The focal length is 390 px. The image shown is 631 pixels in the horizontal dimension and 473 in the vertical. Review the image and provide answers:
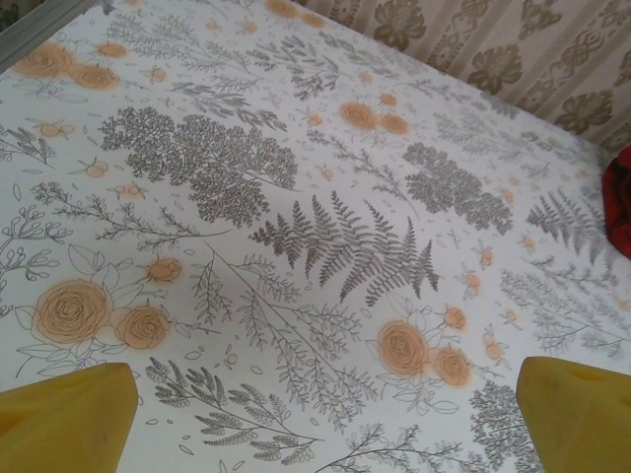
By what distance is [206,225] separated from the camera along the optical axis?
0.280m

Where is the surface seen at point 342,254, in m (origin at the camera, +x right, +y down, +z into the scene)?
(0.019, 0.014, 0.303)

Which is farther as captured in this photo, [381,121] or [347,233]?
[381,121]

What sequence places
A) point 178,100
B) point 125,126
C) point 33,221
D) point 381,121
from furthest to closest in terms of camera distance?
point 381,121, point 178,100, point 125,126, point 33,221

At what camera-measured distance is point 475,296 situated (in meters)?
0.324

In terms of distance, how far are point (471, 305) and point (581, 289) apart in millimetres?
139

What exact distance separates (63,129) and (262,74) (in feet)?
0.613

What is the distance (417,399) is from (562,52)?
45.8 cm

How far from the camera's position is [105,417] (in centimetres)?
8.3

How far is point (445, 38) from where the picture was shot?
485 millimetres

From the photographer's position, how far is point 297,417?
233 millimetres

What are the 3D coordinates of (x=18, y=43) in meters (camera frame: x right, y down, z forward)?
(-0.254, -0.163, 0.321)

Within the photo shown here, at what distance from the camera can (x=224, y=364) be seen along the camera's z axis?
235 millimetres

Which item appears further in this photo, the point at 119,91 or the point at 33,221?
the point at 119,91

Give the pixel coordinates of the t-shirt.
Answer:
[621, 202]

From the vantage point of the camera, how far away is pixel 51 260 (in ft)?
0.769

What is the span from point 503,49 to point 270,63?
300mm

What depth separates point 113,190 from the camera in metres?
0.271
